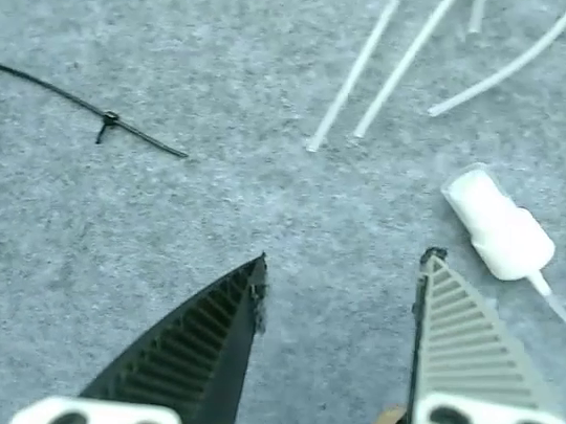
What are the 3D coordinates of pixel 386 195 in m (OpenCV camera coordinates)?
(0.040, -0.007, 0.183)

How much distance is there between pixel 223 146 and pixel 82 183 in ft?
0.208

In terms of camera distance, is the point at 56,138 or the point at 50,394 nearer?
the point at 56,138

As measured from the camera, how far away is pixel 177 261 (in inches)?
8.05

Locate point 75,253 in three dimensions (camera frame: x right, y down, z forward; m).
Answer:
(-0.091, 0.018, 0.209)

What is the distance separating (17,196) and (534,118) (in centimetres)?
20.7

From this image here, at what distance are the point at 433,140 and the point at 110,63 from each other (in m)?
0.125

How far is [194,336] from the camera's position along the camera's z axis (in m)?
0.101

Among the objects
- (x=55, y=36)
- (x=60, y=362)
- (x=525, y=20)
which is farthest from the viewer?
(x=60, y=362)

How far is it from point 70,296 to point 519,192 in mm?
195

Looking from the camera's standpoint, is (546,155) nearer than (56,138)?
Yes

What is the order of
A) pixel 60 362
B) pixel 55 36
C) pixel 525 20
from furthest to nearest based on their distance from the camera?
pixel 60 362 → pixel 55 36 → pixel 525 20

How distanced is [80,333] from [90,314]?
13mm

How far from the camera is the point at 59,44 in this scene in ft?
0.588

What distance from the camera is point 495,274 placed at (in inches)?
7.08

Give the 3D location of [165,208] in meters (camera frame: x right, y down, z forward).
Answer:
(-0.049, -0.001, 0.197)

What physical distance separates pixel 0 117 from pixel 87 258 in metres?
0.068

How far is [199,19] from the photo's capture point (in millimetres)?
170

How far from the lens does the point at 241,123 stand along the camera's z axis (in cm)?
18.0

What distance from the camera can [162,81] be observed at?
0.179 m

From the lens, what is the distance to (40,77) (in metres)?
0.184

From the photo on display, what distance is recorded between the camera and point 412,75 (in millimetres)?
167

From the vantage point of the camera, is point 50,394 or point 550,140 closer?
point 550,140
